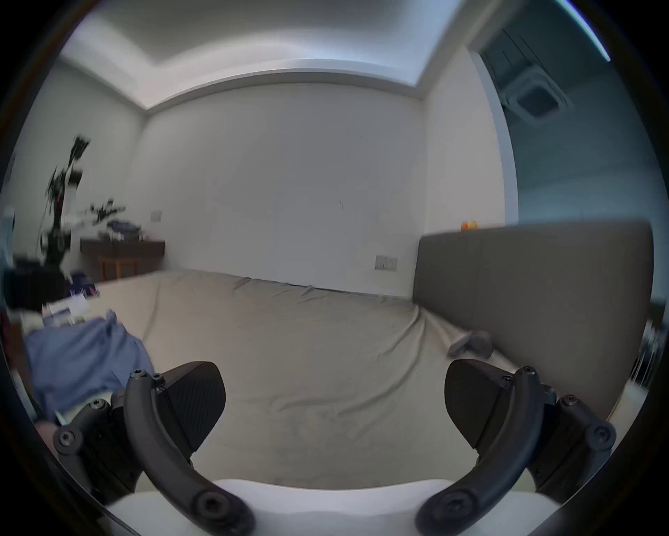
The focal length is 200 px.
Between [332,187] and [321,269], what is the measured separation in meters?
0.615

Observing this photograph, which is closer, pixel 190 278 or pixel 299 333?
pixel 299 333

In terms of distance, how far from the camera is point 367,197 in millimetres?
1417

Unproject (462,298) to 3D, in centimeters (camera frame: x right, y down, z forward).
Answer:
(62.0, 14.4, 82.4)

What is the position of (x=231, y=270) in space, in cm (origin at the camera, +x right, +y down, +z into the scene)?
(-82.1, 1.7, 144.4)

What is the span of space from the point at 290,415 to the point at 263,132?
5.962 ft

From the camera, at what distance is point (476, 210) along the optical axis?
825 mm

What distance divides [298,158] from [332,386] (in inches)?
59.43

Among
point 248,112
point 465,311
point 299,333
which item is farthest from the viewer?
point 248,112

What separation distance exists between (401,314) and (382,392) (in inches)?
27.04

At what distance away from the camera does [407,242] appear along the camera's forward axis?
145.4 cm

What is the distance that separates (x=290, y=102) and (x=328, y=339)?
1855 mm

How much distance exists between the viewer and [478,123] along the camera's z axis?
0.685 metres

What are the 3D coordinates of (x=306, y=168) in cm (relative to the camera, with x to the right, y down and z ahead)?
(-21.2, -76.6, 138.1)

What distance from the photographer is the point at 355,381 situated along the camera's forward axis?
42.7 cm

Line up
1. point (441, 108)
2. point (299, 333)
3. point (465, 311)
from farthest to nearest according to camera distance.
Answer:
point (441, 108)
point (465, 311)
point (299, 333)

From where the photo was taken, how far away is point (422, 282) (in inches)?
51.24

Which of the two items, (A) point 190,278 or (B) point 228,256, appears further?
(B) point 228,256

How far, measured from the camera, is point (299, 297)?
1.133 m

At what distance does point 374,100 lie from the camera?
132.2 cm

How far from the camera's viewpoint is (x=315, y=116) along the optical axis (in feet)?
4.364

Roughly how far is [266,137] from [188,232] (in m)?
1.046
